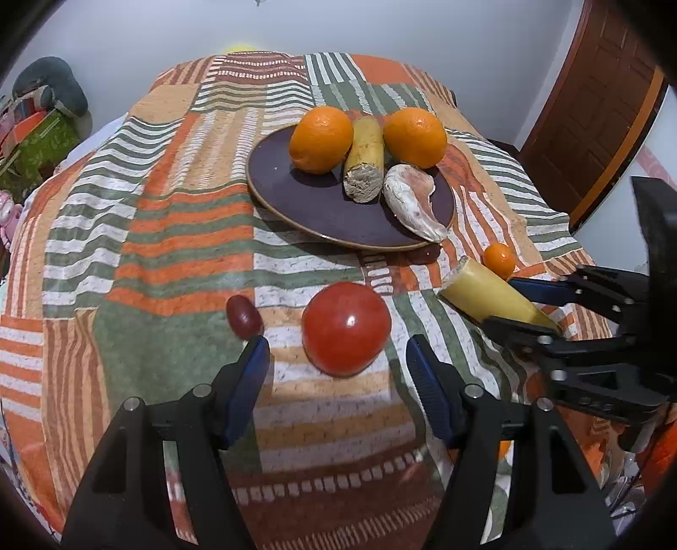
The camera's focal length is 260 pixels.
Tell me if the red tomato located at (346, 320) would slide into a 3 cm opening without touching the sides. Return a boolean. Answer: False
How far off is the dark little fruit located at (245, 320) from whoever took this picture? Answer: Roughly 13.5 cm.
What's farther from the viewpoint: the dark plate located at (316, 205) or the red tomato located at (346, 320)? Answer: I think the dark plate.
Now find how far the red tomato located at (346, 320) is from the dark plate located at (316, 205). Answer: Somewhere around 11.3 cm.
